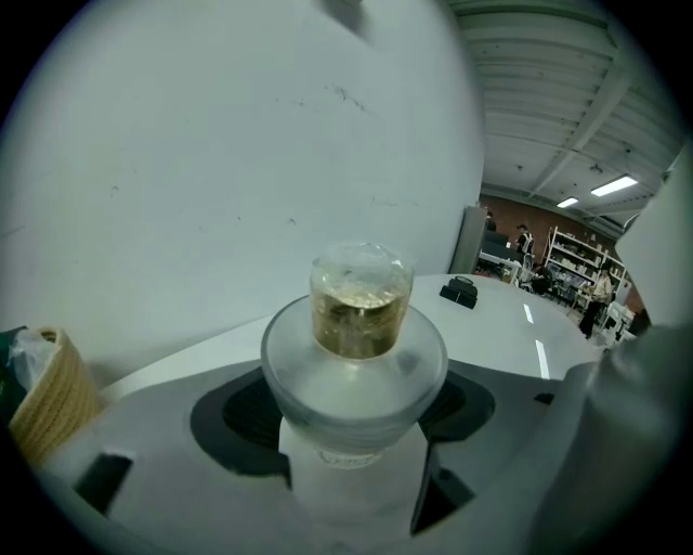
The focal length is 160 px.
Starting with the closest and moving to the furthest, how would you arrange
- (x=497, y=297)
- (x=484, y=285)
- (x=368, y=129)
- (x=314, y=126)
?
(x=314, y=126) < (x=368, y=129) < (x=497, y=297) < (x=484, y=285)

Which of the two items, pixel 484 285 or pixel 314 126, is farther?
pixel 484 285

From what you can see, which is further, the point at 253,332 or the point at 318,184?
the point at 318,184

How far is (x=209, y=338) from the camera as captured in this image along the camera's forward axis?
0.144m

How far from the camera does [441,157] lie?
42.3 centimetres

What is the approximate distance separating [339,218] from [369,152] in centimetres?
12.6

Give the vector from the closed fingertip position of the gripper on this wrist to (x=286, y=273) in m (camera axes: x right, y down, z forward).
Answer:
(-0.088, -0.057, 0.098)

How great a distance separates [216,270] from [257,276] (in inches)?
1.87

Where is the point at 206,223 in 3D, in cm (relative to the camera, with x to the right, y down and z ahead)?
(-13.4, -5.0, 12.3)

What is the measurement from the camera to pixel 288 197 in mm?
174

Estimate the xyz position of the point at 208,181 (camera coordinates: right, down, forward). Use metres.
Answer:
(-0.128, -0.088, 0.111)

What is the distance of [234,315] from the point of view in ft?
0.566

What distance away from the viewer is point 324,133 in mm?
169

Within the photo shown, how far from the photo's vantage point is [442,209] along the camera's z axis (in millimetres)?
555

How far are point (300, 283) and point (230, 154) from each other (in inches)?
6.95

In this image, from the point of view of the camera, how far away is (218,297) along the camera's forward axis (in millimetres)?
153

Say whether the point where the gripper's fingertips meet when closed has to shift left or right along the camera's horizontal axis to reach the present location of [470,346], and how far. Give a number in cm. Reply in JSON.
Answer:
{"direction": "right", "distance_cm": 16.2}

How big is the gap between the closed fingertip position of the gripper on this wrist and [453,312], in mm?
236

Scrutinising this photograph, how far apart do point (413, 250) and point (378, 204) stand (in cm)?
23.8

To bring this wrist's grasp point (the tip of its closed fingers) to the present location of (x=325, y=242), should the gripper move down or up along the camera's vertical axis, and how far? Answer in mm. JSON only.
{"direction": "up", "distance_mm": 104}

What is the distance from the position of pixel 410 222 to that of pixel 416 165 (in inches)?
5.73

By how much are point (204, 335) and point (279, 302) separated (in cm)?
10.5

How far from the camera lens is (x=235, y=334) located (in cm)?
16.2

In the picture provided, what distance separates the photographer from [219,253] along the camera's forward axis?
141 mm

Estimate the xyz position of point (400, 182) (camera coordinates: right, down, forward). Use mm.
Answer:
(113, -201, 313)

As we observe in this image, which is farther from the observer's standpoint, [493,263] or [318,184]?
[493,263]

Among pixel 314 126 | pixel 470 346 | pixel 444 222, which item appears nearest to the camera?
pixel 314 126
